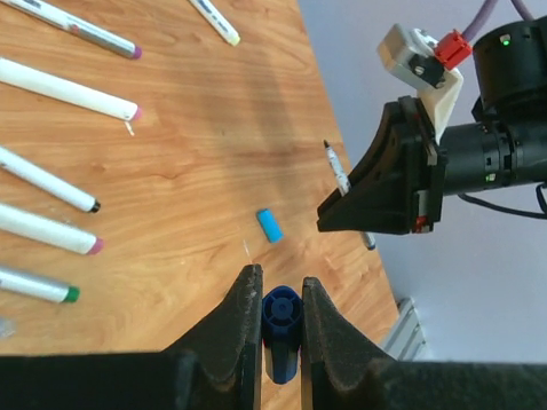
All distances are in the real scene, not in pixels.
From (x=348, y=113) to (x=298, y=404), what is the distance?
1.461 ft

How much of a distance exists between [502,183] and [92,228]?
1.004 feet

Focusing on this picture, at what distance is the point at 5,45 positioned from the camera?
254 mm

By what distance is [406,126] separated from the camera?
33.8cm

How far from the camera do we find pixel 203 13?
42.4 cm

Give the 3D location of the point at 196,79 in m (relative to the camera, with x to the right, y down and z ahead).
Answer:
(-0.066, -0.107, 0.392)

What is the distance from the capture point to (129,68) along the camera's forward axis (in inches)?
12.98

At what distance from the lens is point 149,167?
1.042 ft

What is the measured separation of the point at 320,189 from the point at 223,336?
45.0 cm

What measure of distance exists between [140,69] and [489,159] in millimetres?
274

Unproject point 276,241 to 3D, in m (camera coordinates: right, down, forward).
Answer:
(0.003, 0.034, 0.423)

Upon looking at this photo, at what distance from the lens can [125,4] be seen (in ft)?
1.130

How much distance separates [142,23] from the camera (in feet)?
1.163

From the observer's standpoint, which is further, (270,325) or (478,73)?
(478,73)

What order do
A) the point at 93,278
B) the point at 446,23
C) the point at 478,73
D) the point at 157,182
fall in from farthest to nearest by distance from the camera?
the point at 446,23 > the point at 478,73 > the point at 157,182 > the point at 93,278

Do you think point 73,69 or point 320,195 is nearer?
point 73,69

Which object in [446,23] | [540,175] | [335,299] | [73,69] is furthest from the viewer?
[446,23]

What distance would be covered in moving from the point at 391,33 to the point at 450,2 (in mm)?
338

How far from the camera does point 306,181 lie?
0.507m

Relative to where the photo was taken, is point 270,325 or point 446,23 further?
point 446,23

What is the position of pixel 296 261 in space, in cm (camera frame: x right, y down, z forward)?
(2.3, 5.7, 44.3)

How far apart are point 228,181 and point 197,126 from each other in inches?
2.06

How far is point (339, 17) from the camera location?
66.7 centimetres
